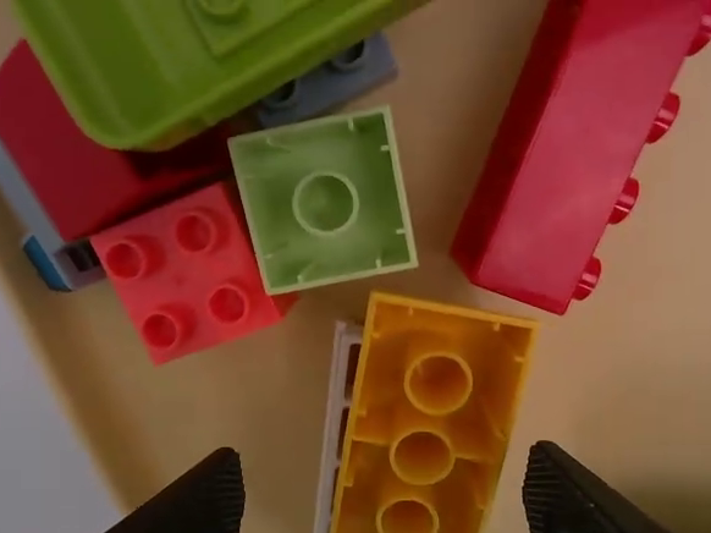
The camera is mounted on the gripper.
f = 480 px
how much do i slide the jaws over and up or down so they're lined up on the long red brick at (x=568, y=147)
33 millimeters to the right, 60 millimeters up
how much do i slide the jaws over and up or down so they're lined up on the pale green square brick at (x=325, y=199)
13 millimeters to the left, 47 millimeters up
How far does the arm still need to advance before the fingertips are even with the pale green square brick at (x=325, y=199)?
Around 29 millimeters
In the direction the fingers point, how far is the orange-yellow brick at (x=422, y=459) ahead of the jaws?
Around 6 millimeters
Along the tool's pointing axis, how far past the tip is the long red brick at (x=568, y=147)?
Around 18 millimeters
